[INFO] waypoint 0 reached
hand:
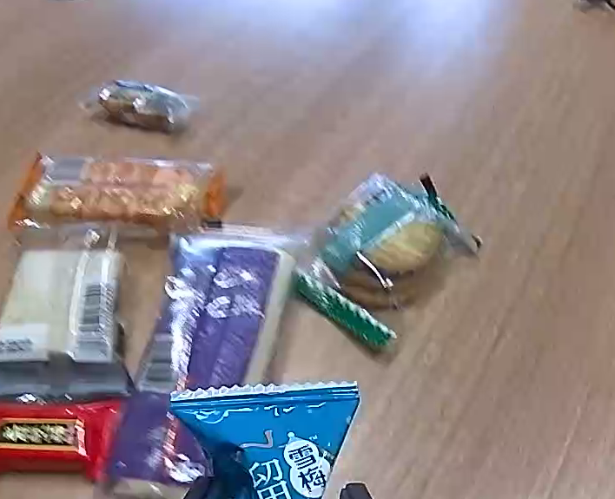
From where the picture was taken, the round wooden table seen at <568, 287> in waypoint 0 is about 0.296 m away.
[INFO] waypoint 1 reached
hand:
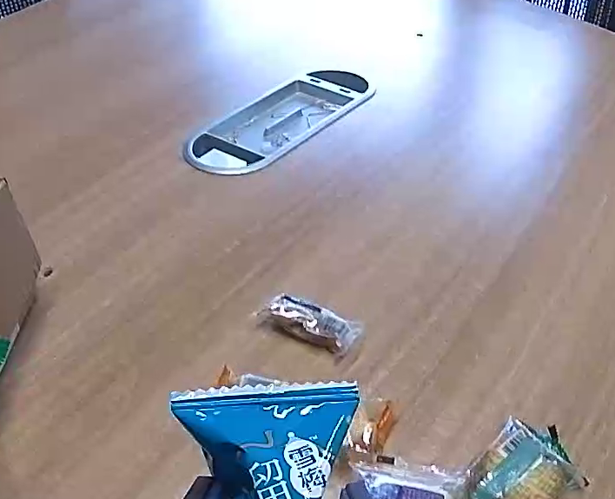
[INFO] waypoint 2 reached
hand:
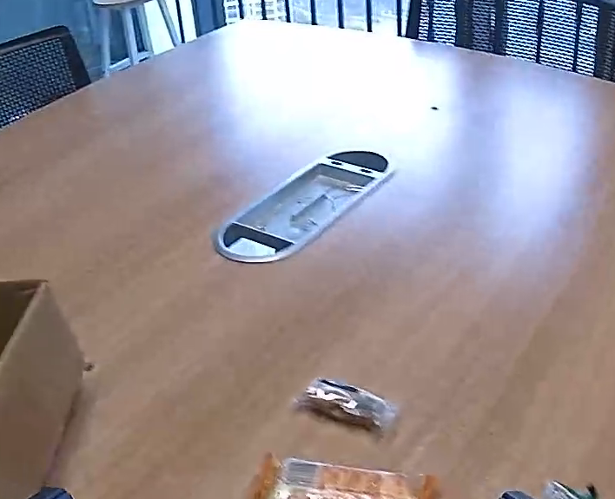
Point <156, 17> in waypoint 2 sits 2.453 m from the camera.
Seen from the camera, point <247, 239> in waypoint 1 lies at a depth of 0.506 m.
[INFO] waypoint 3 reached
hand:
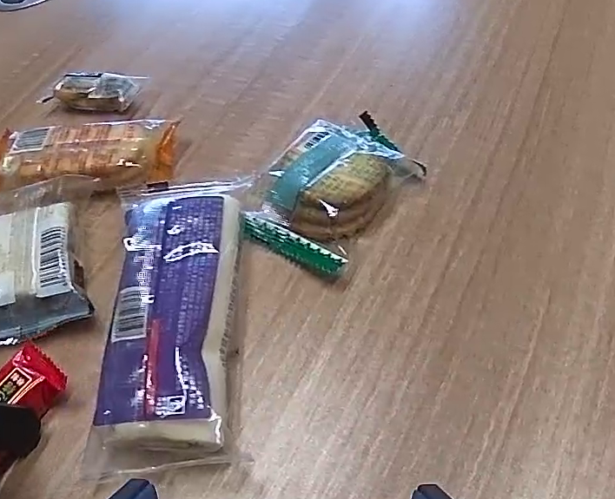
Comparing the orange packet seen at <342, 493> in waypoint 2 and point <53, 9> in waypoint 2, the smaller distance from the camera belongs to the orange packet seen at <342, 493> in waypoint 2.
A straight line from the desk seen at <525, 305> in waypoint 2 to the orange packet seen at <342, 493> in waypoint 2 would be 0.253 m long.
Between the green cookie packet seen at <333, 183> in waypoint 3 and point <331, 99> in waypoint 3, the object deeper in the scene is point <331, 99> in waypoint 3.
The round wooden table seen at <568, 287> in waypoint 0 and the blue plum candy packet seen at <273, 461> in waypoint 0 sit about 0.215 m from each other.
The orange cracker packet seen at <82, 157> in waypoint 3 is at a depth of 0.317 m.
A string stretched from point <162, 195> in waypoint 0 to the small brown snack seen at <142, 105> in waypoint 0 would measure 0.085 m.
